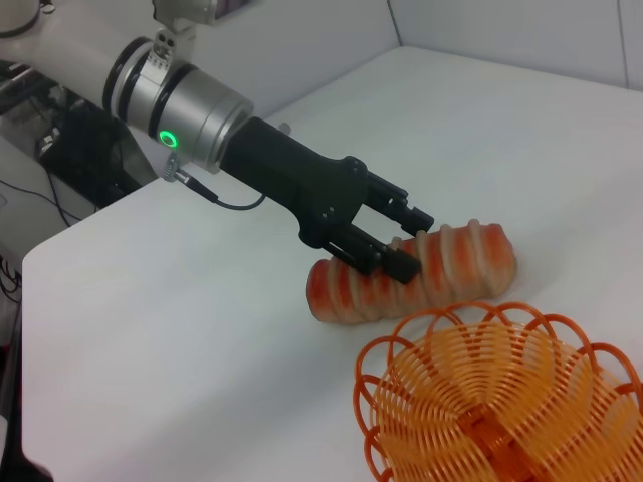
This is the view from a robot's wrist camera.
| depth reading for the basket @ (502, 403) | 325 mm |
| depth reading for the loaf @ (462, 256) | 403 mm |
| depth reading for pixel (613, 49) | 561 mm |
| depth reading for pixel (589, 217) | 435 mm |
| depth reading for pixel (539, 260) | 420 mm |
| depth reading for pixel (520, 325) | 342 mm |
